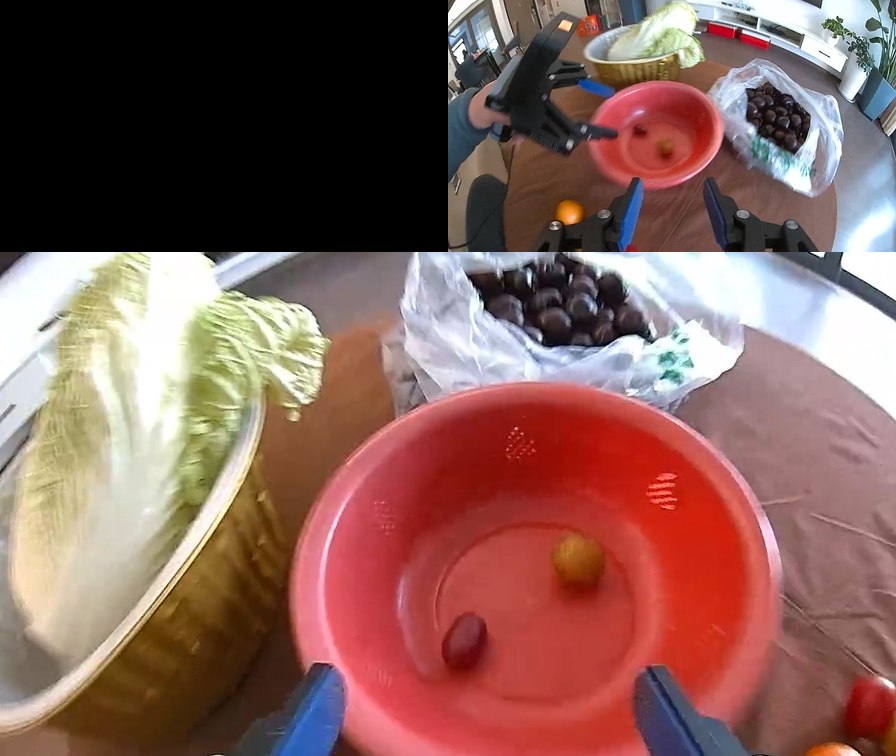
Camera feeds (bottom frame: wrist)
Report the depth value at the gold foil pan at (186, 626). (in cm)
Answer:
About 15.7 cm.
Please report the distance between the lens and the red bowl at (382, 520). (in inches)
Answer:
About 8.5 in.
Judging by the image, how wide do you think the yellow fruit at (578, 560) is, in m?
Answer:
About 0.026 m.
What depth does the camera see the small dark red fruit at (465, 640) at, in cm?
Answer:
About 20.1 cm.
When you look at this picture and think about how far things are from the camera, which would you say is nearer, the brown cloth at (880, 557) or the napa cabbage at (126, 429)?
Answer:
The napa cabbage.
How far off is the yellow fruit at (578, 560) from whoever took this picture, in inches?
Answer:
About 8.5 in.
